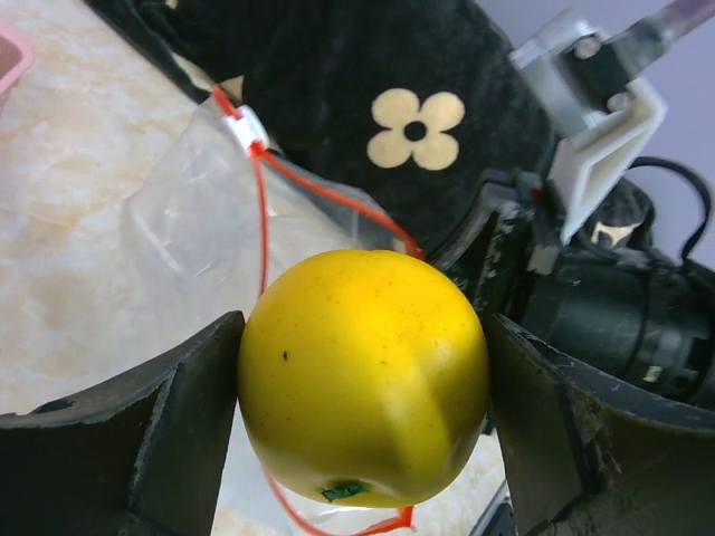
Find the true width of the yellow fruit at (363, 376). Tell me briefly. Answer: Around 69mm across.
